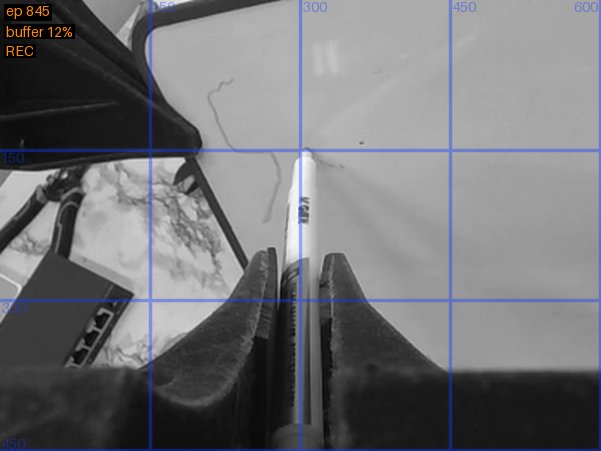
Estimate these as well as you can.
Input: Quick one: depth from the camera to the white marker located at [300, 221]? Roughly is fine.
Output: about 0.17 meters
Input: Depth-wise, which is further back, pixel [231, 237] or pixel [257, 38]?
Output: pixel [231, 237]
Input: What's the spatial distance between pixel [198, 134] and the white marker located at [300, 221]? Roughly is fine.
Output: about 0.09 meters
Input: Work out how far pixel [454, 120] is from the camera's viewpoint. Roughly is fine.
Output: about 0.18 meters
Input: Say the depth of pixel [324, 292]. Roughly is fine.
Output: about 0.12 meters
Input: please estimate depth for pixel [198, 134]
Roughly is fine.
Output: about 0.24 meters
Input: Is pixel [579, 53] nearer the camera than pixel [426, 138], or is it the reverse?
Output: pixel [579, 53]
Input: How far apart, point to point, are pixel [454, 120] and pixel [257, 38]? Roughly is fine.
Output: about 0.07 meters
